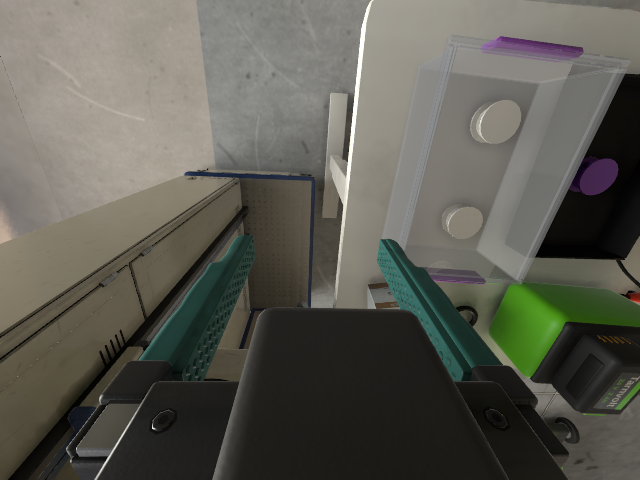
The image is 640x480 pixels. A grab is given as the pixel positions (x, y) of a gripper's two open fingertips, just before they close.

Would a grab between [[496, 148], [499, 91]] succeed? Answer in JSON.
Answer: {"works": true}

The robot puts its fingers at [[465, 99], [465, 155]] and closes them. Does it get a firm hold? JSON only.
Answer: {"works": false, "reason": "slips"}

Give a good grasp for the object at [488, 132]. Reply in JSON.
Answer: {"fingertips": [[484, 151], [497, 92]]}

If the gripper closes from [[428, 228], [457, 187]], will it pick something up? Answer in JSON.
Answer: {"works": false, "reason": "slips"}

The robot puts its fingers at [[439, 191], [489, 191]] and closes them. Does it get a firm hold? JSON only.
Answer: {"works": false, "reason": "misses"}

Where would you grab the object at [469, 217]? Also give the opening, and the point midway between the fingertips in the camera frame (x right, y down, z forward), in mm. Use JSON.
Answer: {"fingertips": [[443, 237], [475, 199]], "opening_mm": 73, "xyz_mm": [220, -33, 406]}

